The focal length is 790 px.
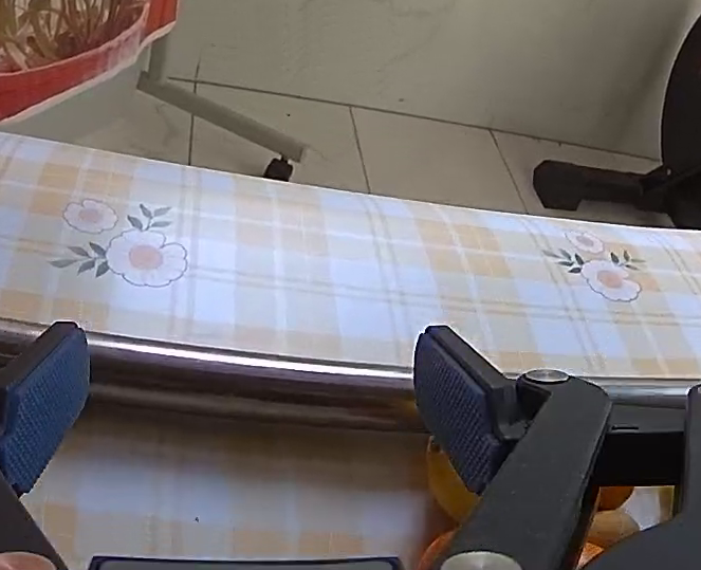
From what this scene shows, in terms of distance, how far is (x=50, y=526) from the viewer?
254mm

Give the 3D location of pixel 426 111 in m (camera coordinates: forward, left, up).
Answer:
(1.505, -0.150, 0.332)

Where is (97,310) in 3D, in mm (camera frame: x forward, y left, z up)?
(332, 109, -13)

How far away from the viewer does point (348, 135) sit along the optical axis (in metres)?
1.407

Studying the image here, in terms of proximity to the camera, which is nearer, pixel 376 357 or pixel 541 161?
pixel 376 357

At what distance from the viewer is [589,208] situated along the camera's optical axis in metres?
1.463

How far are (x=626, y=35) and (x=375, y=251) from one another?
125.8 cm

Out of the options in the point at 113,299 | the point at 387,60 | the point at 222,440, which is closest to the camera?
the point at 222,440

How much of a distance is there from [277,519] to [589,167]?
4.294ft

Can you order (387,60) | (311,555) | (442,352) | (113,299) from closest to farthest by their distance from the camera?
(442,352), (311,555), (113,299), (387,60)

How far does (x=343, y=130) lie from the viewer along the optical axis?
4.619ft

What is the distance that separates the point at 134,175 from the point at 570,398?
13.85 inches

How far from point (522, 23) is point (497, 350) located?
117.7 cm

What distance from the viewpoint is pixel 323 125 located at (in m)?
1.403

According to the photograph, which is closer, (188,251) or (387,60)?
(188,251)

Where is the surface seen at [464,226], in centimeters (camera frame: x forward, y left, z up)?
(45.9, -6.7, 3.3)

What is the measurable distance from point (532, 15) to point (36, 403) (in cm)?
144.6

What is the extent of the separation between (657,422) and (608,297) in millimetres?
361

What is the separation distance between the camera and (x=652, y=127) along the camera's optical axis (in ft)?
5.257

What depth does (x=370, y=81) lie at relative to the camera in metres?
1.439

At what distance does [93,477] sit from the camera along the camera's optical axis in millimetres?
273

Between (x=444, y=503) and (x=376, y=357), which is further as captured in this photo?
(x=376, y=357)

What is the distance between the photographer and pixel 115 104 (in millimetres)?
1119
